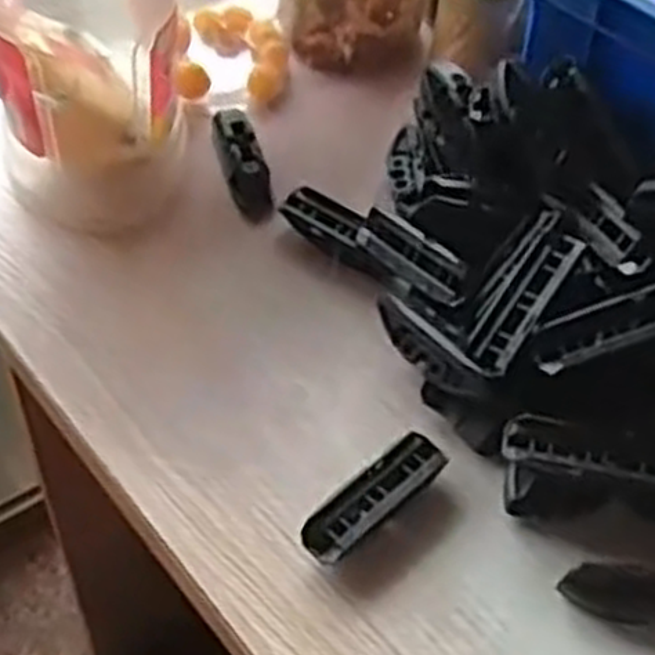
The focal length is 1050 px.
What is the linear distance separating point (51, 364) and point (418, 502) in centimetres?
17.9

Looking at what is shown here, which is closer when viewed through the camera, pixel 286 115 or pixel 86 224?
pixel 86 224

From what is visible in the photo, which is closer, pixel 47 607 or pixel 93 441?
pixel 93 441

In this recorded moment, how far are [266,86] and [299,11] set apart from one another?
0.183ft

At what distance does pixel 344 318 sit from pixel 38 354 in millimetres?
146

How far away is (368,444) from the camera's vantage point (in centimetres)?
46.3

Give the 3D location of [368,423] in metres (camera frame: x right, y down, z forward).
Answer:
(0.018, 0.043, 0.468)

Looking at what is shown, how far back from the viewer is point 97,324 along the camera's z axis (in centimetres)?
50.5

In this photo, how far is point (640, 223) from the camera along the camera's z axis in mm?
454

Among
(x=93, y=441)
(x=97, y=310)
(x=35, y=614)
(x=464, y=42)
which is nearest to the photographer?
(x=93, y=441)

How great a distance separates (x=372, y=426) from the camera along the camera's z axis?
467 mm

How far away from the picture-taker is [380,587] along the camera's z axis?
1.389ft

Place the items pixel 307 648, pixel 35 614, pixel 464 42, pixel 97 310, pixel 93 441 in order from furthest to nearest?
pixel 35 614 > pixel 464 42 > pixel 97 310 > pixel 93 441 > pixel 307 648

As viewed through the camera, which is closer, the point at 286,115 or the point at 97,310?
the point at 97,310

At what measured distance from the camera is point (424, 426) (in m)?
0.463

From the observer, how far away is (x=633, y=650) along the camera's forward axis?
416 mm

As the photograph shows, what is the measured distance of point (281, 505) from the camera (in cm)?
44.6

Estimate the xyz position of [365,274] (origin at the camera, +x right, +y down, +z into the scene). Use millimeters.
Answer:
(19, -26, 515)

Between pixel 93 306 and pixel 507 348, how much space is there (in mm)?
203

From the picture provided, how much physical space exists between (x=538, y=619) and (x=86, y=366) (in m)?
0.227

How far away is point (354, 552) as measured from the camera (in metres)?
0.430

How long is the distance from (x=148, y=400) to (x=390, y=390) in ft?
0.363

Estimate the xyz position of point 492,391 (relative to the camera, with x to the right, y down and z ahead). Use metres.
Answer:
(0.068, 0.027, 0.440)
